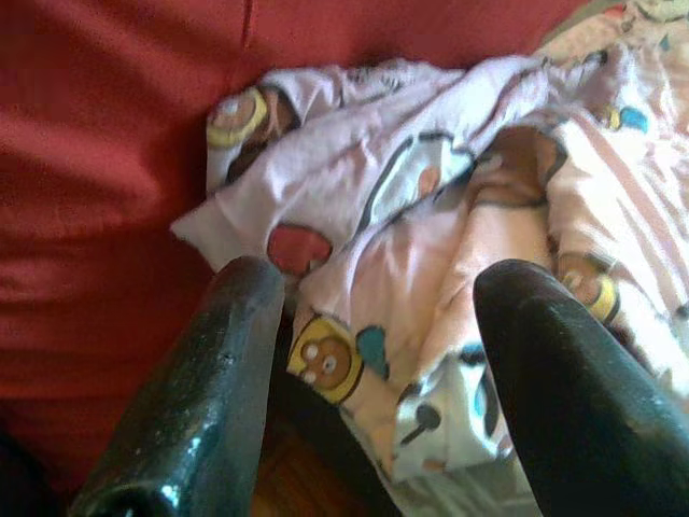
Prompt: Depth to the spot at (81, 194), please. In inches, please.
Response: Approximately 12.2 in

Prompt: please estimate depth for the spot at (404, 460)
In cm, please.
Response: Approximately 31.4 cm

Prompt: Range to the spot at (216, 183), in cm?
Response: Approximately 37.4 cm

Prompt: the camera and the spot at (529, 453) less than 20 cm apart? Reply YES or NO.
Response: YES

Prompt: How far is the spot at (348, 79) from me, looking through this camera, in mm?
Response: Approximately 421 mm

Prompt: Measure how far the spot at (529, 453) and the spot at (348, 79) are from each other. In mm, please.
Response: Approximately 405 mm

